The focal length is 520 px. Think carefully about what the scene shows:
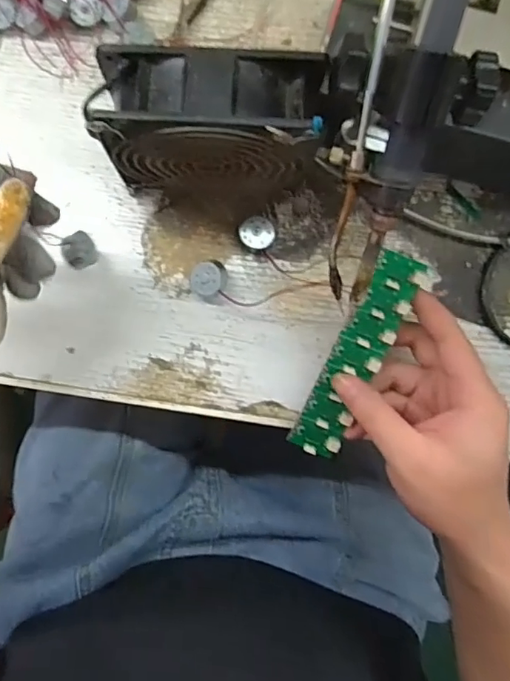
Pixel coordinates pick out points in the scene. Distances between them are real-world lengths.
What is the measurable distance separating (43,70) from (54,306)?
0.177m

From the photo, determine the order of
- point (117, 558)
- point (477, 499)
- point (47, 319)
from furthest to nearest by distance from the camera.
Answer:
1. point (117, 558)
2. point (47, 319)
3. point (477, 499)

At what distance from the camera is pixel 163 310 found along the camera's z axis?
358 millimetres

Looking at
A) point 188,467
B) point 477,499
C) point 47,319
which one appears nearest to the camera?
point 477,499

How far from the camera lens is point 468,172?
38.0 centimetres

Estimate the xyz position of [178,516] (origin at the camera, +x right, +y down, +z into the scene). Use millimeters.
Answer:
(-66, 143, 438)

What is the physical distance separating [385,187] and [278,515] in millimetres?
303

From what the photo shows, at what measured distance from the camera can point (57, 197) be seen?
345 mm

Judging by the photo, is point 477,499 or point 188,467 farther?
point 188,467

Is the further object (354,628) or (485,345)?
(354,628)

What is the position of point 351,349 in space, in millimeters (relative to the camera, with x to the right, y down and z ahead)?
(58, 4, 332)

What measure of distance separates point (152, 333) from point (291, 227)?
0.124m

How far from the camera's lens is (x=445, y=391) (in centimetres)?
31.8

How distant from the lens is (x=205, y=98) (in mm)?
246

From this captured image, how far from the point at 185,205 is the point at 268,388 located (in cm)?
14.2

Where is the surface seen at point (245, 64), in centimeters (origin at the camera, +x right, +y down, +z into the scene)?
(-0.5, -13.9, 24.8)

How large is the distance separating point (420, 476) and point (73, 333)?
0.774 ft

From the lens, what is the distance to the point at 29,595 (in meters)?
0.405

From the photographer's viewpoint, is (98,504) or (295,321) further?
(98,504)

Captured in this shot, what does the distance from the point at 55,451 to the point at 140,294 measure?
6.76 inches

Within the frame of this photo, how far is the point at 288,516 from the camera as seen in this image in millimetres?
456

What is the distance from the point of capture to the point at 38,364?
0.347m

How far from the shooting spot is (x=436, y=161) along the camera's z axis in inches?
15.12
